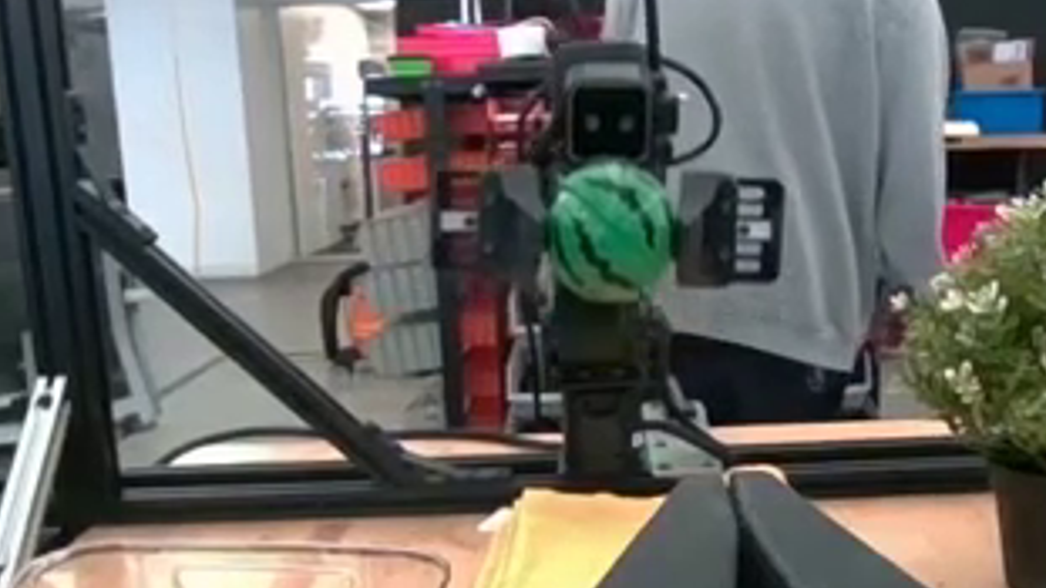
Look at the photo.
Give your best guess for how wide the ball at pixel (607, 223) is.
approximately 5.5 cm
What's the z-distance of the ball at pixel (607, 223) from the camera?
approximately 47.2 cm
